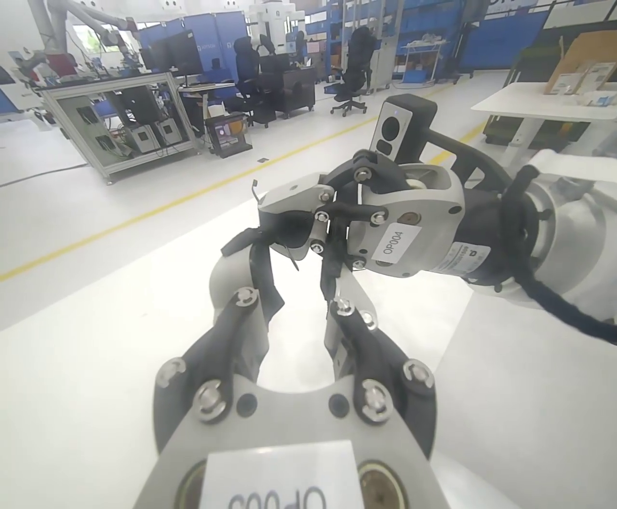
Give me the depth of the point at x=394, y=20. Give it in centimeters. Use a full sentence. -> The point at x=394, y=20 lies at roughly 481.8 cm from the camera.
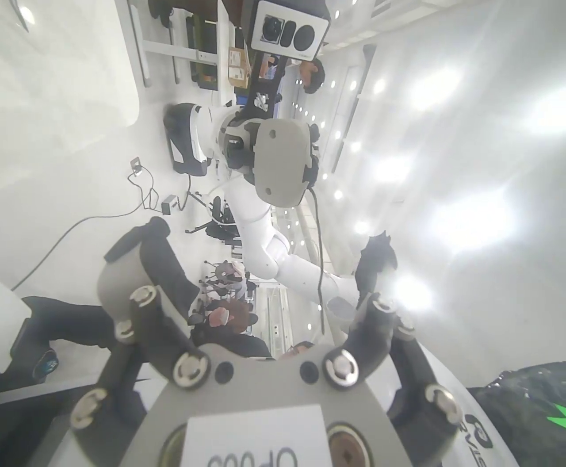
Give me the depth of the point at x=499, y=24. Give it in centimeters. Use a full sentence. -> The point at x=499, y=24 lies at roughly 297.0 cm from the camera.
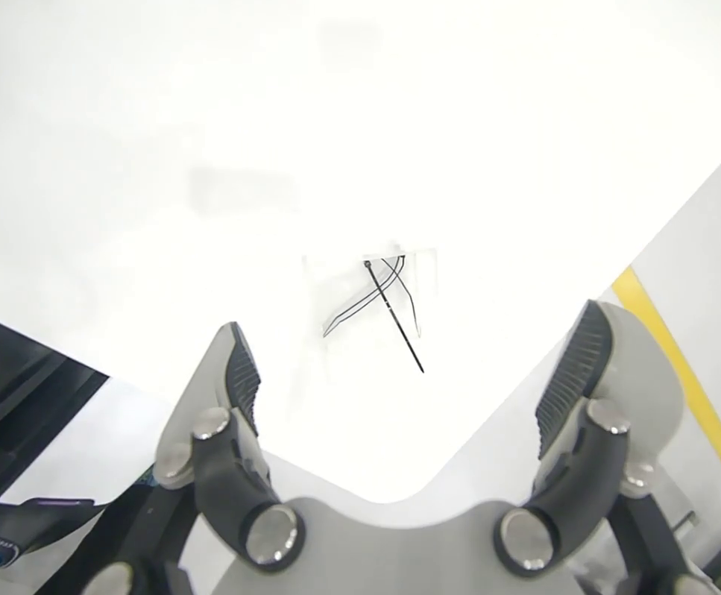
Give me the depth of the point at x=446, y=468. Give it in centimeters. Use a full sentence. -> The point at x=446, y=468 lies at roughly 126.2 cm from the camera.
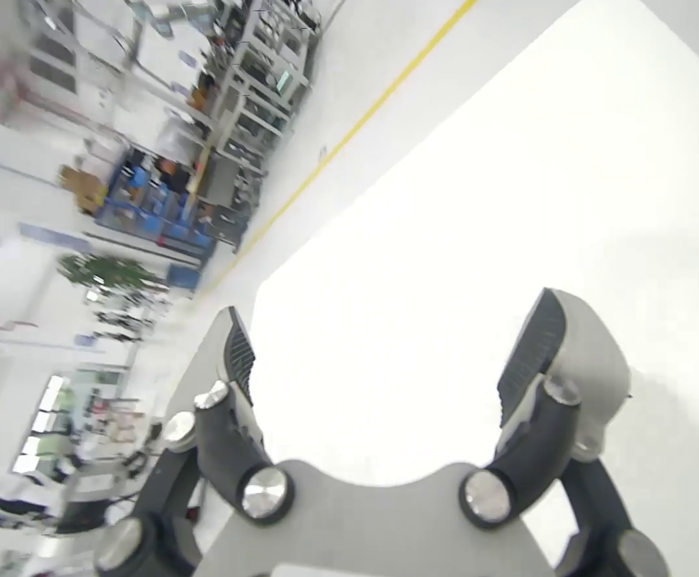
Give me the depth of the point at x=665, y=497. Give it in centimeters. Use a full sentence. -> The point at x=665, y=497 lies at roughly 17.2 cm from the camera.
